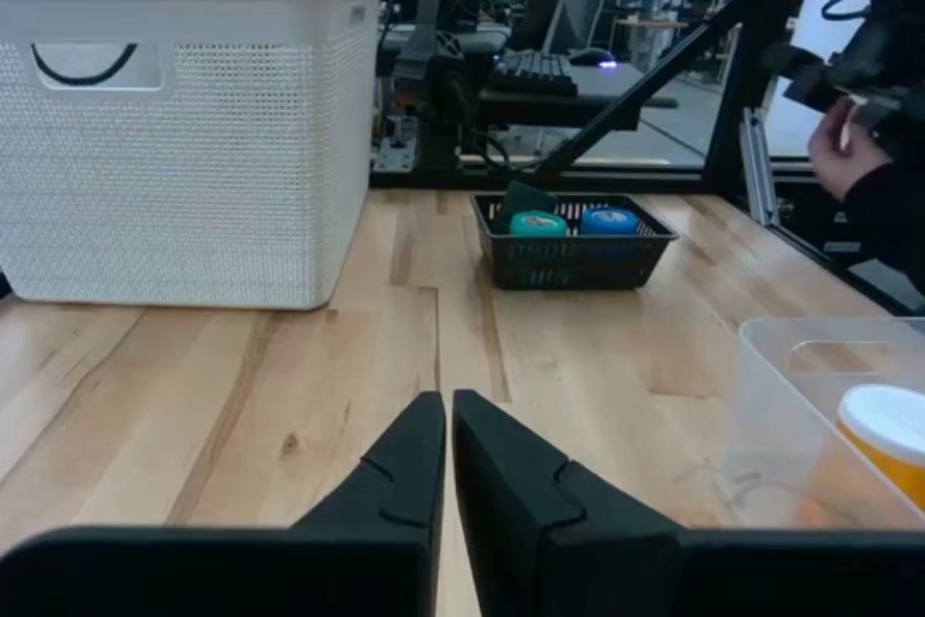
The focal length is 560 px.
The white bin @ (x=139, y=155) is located thirty-four centimetres from the end effector's fingertips.
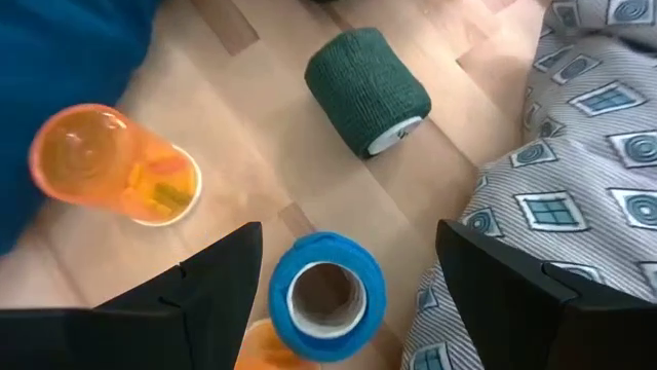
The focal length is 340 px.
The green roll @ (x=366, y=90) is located eight centimetres from the end effector's fingertips.
